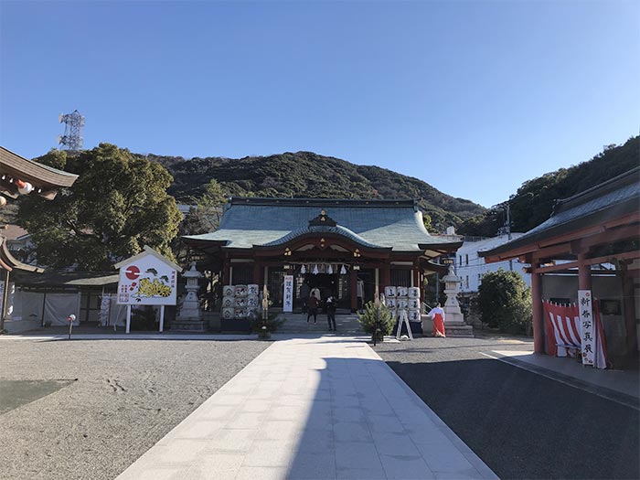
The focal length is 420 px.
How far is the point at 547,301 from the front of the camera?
439 inches

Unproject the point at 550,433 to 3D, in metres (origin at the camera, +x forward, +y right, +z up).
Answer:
(4.69, 2.58, -2.17)

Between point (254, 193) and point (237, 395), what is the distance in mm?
63665

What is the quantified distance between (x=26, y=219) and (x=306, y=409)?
2249 centimetres

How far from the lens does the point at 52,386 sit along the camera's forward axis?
275 inches

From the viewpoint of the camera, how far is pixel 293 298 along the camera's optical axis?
22.0 meters

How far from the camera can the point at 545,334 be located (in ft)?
36.8

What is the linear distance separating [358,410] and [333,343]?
7.89m

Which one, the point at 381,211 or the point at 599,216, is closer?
the point at 599,216

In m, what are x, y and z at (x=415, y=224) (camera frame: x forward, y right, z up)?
(23.44, 5.35, 0.87)

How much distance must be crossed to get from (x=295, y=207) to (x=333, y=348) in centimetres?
1458

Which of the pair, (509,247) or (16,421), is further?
(509,247)

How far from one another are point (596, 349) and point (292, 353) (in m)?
6.83

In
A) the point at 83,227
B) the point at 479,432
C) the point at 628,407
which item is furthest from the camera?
the point at 83,227

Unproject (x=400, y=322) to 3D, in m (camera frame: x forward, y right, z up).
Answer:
(15.45, 2.95, -3.03)

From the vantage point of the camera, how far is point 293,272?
64.8 feet

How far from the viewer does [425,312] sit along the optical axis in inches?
885

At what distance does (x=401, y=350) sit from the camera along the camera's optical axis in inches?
463

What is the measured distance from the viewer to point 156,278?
17.3 m

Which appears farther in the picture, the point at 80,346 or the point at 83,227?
the point at 83,227

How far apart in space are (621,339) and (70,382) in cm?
1191

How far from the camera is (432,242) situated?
64.5 feet

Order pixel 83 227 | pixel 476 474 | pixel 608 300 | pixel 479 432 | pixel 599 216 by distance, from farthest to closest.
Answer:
pixel 83 227, pixel 608 300, pixel 599 216, pixel 479 432, pixel 476 474
